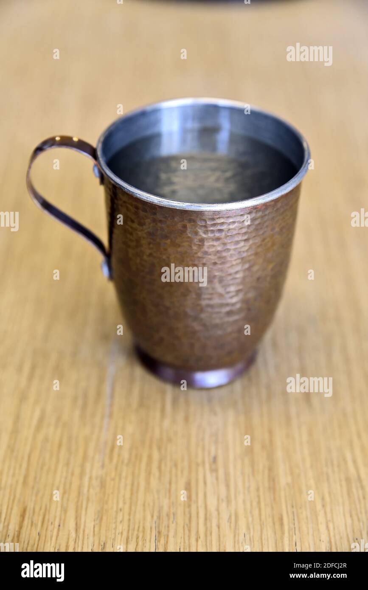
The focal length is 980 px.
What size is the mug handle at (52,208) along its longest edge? Roughly 6.4 cm
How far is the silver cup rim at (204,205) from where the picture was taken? Roughly 37.2 cm
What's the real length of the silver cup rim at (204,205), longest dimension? Roughly 8.3 cm
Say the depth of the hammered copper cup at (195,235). Roughly 38.1 cm
